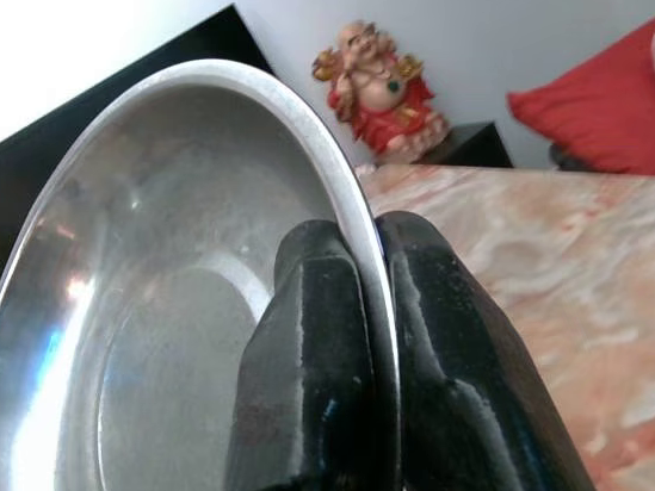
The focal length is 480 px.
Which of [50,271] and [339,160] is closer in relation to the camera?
[339,160]

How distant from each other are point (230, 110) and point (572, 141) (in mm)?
860

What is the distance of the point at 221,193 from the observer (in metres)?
0.149

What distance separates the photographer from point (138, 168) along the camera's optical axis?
172 millimetres

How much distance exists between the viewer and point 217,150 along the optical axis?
14.6cm

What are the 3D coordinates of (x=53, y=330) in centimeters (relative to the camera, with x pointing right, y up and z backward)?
(-11.1, -3.5, -19.5)

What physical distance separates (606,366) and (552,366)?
0.030 meters

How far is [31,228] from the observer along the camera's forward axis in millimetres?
190

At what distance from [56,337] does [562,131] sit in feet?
2.906

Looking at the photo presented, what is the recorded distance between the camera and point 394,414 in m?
0.064

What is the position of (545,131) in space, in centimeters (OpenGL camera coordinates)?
(40.5, 21.2, -88.9)

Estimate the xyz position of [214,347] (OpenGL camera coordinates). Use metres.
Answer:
(-0.033, -0.030, -0.141)

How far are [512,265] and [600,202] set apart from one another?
0.096 m

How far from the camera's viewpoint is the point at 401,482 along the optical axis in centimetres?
6.3

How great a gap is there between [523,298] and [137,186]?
11.49 inches

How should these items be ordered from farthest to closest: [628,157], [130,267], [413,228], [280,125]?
[628,157] > [130,267] > [280,125] > [413,228]

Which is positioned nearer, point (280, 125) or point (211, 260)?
point (280, 125)

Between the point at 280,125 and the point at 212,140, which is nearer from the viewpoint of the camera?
the point at 280,125

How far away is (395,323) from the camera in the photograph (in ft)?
0.221

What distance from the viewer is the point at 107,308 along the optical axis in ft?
0.622

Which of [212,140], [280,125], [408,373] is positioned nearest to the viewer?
[408,373]

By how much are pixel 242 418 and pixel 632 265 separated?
0.346 metres

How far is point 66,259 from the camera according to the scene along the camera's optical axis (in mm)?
194
